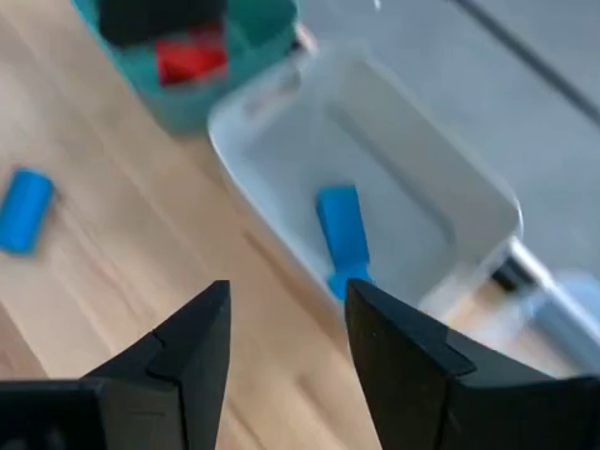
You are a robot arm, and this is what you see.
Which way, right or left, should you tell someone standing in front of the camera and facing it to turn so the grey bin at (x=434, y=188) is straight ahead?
Left
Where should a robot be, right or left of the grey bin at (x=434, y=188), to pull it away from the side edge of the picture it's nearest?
Left
